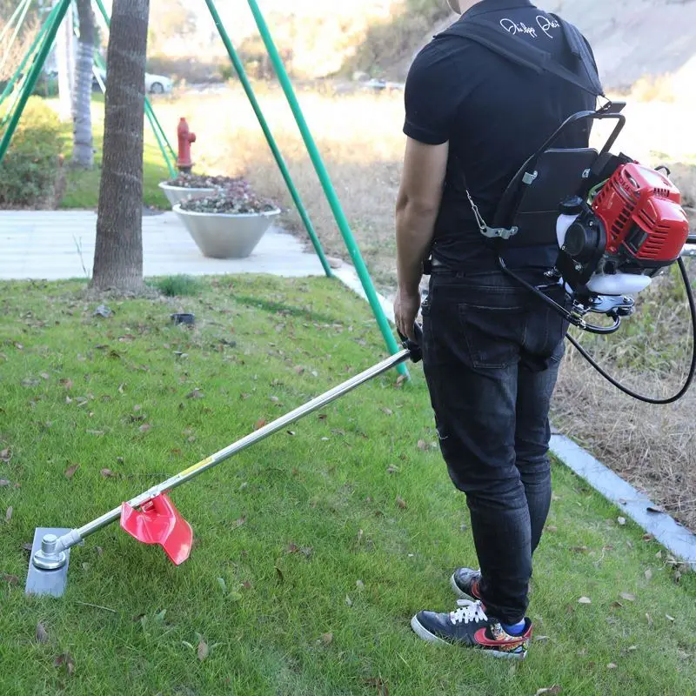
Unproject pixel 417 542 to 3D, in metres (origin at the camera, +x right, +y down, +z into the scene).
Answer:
(0.29, 0.82, 3.32)

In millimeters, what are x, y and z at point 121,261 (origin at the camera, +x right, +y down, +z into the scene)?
(-1756, -671, 6133)

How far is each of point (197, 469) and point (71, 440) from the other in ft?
3.74

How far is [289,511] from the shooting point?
338 cm

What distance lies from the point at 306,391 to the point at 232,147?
37.5ft

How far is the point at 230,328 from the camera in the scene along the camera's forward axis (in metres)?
5.79

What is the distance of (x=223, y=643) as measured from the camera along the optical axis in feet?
8.32

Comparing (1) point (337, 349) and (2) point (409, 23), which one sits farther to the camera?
(2) point (409, 23)

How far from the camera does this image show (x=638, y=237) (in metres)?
1.99

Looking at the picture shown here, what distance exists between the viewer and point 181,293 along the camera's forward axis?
653cm

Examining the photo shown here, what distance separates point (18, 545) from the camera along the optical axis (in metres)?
2.86

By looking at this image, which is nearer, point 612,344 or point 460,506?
point 460,506

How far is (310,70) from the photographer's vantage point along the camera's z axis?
1399 inches

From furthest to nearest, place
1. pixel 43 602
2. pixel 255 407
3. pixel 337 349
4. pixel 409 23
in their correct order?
pixel 409 23 > pixel 337 349 > pixel 255 407 > pixel 43 602

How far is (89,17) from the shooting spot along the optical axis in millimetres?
13156

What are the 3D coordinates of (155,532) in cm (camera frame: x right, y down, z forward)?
(-65, 62, 267)

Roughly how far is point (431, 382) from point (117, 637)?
1.27 metres

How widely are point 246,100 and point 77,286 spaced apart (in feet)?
45.4

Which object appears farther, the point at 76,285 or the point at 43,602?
the point at 76,285

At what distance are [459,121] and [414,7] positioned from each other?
36755 millimetres

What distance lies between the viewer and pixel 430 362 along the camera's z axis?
236 cm

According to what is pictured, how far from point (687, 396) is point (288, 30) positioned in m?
34.7

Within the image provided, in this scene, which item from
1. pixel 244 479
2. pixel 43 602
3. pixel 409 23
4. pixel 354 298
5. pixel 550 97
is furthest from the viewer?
pixel 409 23
